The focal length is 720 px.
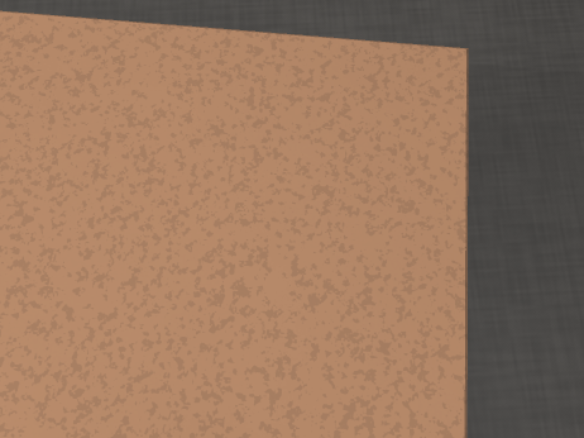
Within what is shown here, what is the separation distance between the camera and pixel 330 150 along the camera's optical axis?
19.3cm

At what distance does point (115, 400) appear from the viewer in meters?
0.17

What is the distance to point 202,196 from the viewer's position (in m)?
0.19

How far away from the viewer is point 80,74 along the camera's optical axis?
199mm

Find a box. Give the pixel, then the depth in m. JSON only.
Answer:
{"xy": [173, 263], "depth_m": 0.183}

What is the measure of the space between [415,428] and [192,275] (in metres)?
0.07

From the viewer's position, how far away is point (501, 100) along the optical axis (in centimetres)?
23.9

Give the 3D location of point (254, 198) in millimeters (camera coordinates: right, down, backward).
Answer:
(-10, -5, -189)

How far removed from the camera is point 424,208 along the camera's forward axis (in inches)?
7.44

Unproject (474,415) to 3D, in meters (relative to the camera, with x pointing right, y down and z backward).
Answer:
(0.052, 0.056, -0.209)

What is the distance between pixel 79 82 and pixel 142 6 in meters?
0.06

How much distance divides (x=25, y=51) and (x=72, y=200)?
4.7 cm

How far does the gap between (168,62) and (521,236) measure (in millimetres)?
119

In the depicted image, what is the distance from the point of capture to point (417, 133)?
0.641ft

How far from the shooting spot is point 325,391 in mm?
175
